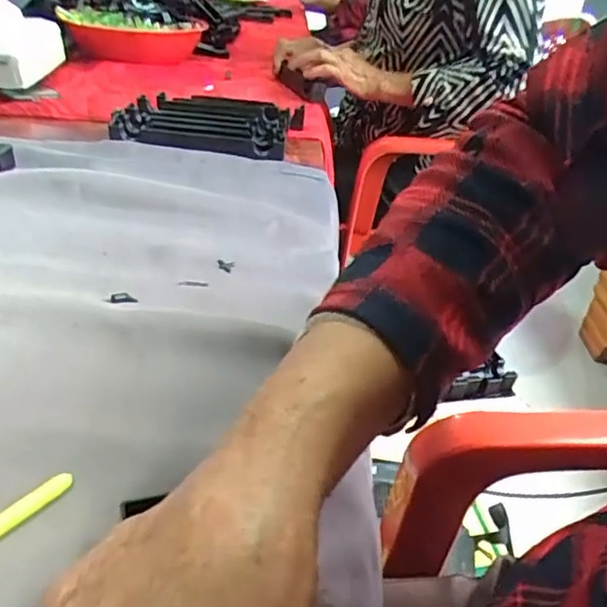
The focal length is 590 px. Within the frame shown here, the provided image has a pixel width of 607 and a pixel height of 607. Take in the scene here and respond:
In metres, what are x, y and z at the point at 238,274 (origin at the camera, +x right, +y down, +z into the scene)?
(-0.051, -0.023, 0.464)

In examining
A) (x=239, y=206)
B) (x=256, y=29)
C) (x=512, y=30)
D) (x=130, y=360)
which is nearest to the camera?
(x=130, y=360)

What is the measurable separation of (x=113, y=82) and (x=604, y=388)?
1.205 meters

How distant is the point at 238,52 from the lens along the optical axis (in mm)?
1258

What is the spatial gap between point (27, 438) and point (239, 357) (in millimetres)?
125

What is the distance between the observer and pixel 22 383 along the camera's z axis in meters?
0.337

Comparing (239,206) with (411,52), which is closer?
(239,206)

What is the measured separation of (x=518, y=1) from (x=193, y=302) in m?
0.715

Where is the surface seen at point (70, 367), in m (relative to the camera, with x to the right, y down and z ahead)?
(-0.140, 0.038, 0.352)

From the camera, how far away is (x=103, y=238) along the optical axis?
0.493 meters

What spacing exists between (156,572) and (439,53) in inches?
36.92

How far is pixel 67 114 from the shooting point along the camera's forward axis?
738 millimetres

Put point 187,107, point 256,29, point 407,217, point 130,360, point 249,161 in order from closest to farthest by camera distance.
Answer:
1. point 407,217
2. point 130,360
3. point 249,161
4. point 187,107
5. point 256,29

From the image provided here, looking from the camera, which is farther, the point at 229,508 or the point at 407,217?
the point at 407,217

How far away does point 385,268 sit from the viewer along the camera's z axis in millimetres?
225

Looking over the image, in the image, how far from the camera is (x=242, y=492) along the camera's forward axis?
16.7 centimetres

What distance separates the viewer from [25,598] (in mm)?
230

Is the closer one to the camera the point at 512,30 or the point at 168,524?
the point at 168,524

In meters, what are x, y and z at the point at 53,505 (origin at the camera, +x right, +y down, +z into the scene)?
(-0.115, 0.092, 0.270)

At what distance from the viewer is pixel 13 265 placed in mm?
436

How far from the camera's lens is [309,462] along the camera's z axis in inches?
6.89

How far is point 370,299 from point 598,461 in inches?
10.24

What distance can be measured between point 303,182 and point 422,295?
0.435 metres
